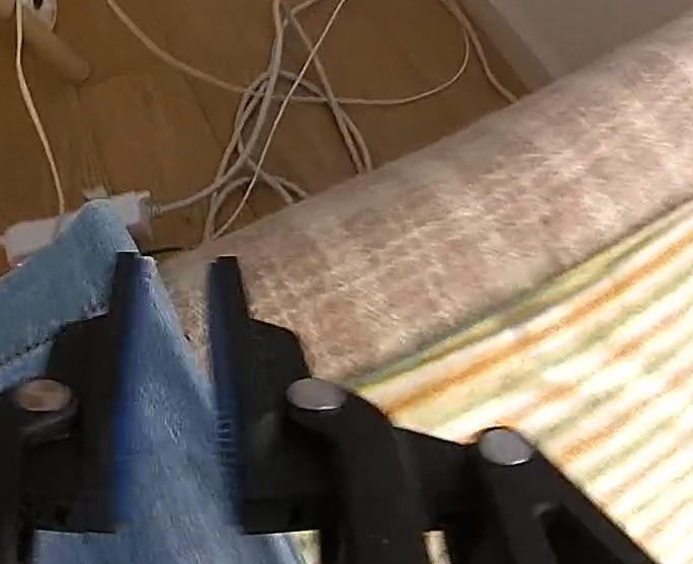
### Kindly provide the distance between the striped blanket located at (x=619, y=389) and the spot at (x=385, y=215). Use metres. Answer in JSON.
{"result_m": 0.087}

### From this vantage point, how far off is the spot at (x=590, y=361)? Use metres. Answer in JSON.
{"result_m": 0.167}

### Of the striped blanket located at (x=619, y=389) and the spot at (x=666, y=109), which is a longer way from the camera? Answer in JSON.
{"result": "spot at (x=666, y=109)"}

### Between the spot at (x=666, y=109) and the spot at (x=590, y=361), what's the distance? Use metres. Answer in JSON.
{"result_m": 0.100}

